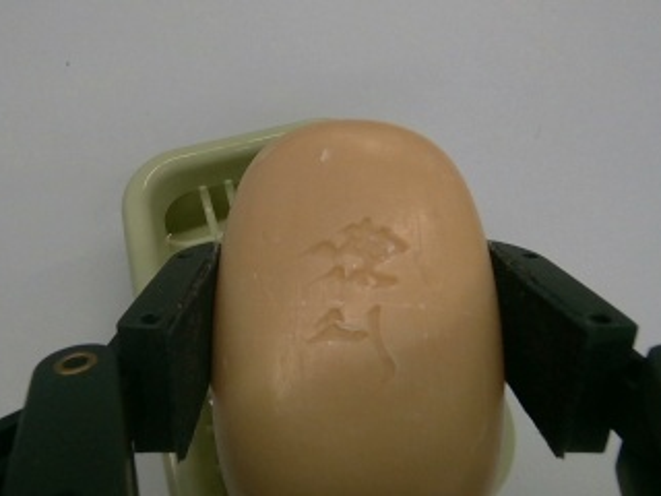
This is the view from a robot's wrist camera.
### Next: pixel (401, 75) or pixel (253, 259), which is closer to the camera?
pixel (253, 259)

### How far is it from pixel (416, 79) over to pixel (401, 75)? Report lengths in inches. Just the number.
0.3

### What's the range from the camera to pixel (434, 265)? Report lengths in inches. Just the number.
3.1

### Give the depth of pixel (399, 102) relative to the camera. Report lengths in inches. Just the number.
8.0

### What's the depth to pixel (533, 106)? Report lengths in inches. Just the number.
8.2

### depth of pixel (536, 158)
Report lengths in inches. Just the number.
7.6

